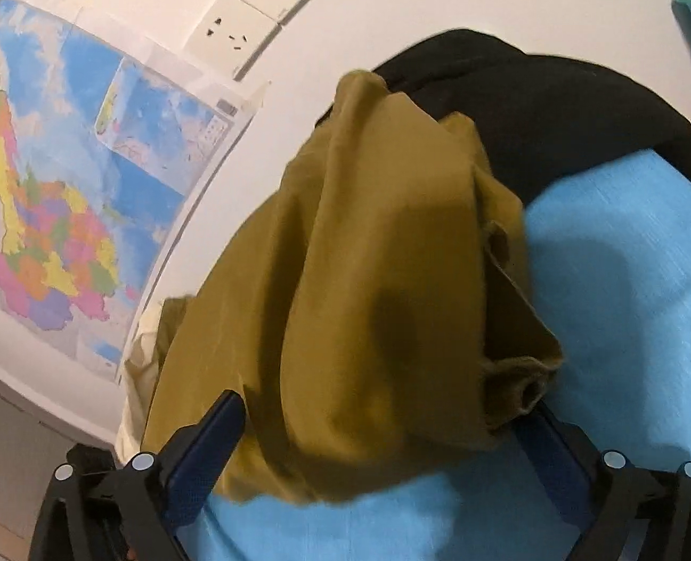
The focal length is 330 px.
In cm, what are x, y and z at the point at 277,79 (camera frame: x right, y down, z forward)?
(-8.5, -24.1, 33.5)

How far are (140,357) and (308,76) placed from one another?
467mm

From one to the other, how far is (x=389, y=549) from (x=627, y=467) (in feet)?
0.395

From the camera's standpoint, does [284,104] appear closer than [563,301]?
No

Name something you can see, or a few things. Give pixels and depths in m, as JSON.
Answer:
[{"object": "black garment", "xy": [561, 111], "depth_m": 0.124}]

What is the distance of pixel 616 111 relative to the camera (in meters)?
0.105

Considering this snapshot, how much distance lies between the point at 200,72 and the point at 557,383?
44.9cm

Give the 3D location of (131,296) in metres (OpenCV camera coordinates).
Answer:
(-0.430, 0.023, 0.557)

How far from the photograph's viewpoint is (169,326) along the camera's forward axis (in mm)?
468

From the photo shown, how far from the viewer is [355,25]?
290 millimetres

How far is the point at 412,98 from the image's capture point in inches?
7.79

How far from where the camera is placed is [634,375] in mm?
79

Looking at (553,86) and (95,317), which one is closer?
(553,86)

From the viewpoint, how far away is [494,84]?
155 mm

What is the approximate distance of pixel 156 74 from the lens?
302mm

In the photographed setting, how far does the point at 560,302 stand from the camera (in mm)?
113

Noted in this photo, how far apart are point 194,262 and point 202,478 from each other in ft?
1.650

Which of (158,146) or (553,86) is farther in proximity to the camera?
(158,146)
